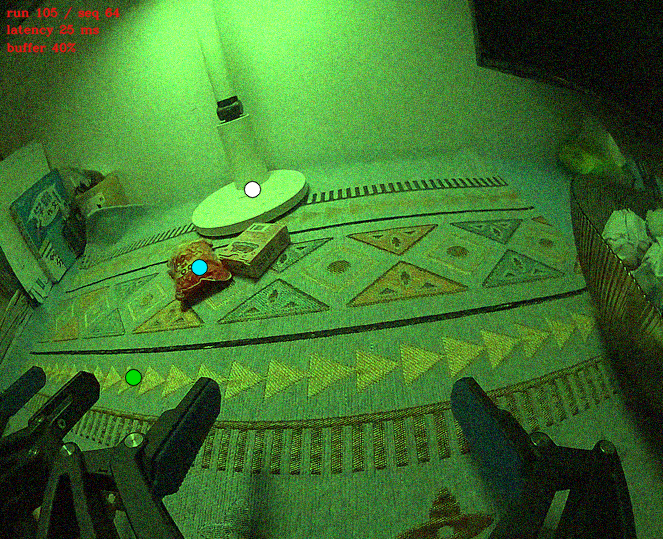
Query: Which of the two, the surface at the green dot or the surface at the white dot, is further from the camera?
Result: The surface at the white dot.
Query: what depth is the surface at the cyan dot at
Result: 222 mm.
